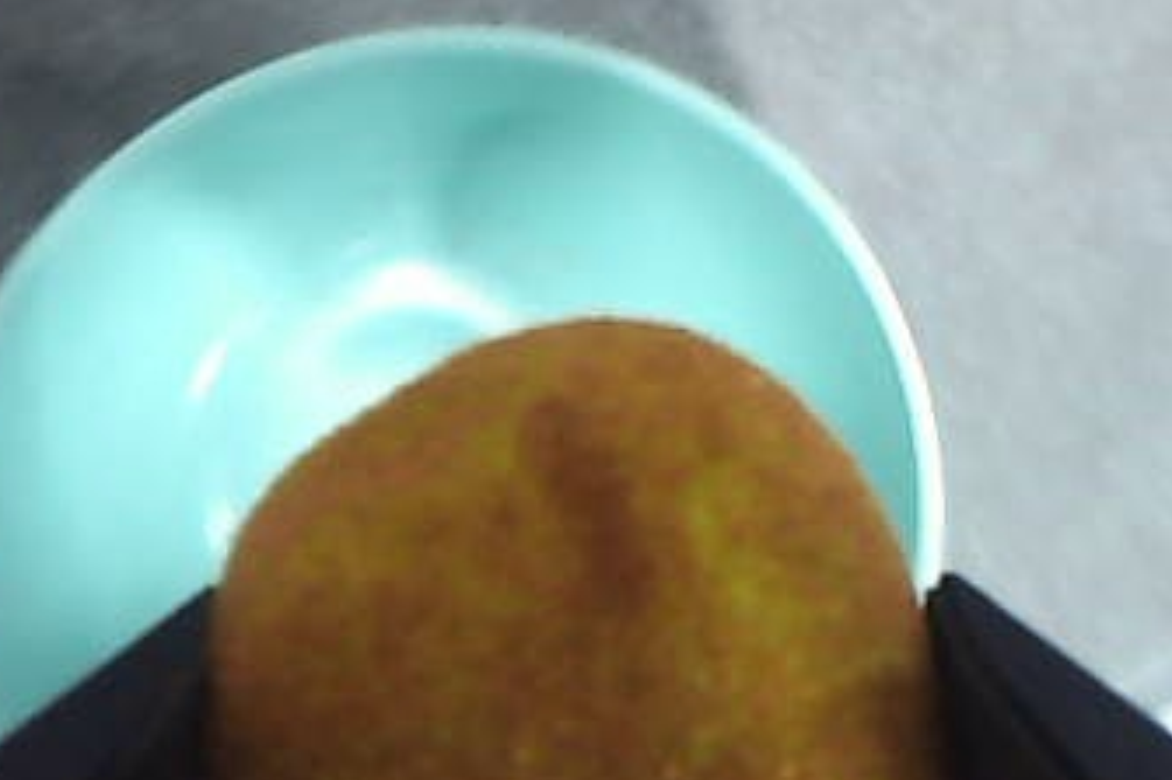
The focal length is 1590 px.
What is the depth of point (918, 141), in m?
0.259
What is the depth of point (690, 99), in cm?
19.2
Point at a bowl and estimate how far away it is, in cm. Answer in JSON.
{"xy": [379, 201], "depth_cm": 21.8}
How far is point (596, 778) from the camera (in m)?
0.102
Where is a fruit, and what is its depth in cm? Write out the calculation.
Position in the image: (582, 771)
Edges: (215, 703), (932, 703)
Size in pixels = 932 − 215 = 717 px
True size ≈ 4.9 cm
Distance = focal length × true size ÷ size in pixels = 1590 × 4.9 ÷ 717 = 10.9 cm
